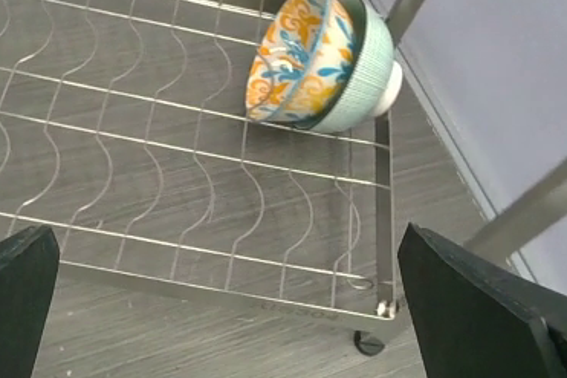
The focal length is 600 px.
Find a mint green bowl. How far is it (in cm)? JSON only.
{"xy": [370, 92], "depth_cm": 42.4}
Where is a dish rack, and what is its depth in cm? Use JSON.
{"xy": [68, 94], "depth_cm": 52.9}
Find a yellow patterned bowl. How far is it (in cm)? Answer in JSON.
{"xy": [323, 32], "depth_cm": 42.0}
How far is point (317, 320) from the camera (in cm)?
45.5
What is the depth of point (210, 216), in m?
0.492
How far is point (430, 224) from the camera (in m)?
0.524
